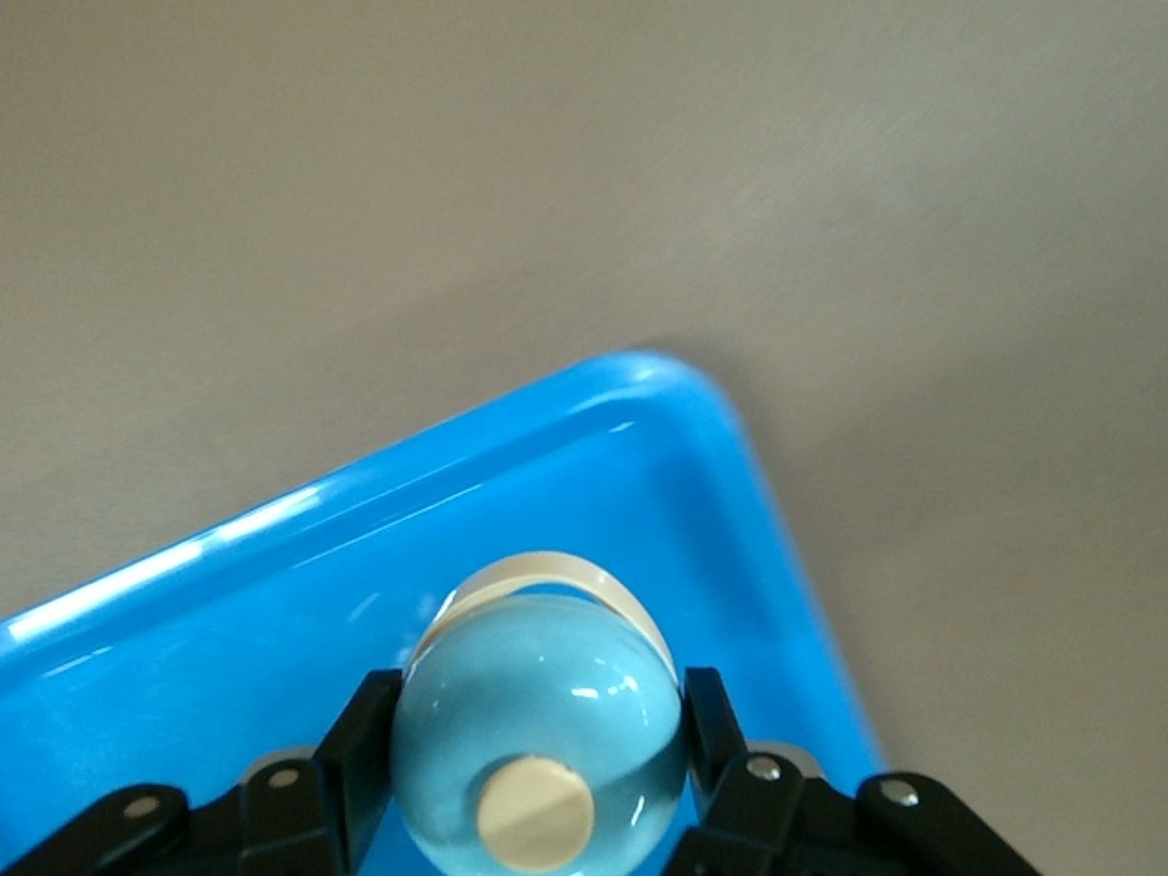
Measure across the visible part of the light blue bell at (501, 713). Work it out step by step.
Real size: about 5.2 cm
Edges: (395, 713), (681, 713)
Size in pixels = 681 - 395 = 286 px
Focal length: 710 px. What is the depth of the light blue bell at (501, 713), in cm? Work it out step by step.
Distance from the camera = focal length * real size / size in pixels = 710 * 5.2 / 286 = 12.9 cm
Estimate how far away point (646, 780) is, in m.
0.12
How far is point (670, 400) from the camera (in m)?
0.22
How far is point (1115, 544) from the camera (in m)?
0.25
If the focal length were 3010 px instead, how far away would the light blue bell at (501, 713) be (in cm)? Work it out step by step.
Distance from the camera = focal length * real size / size in pixels = 3010 * 5.2 / 286 = 54.7 cm
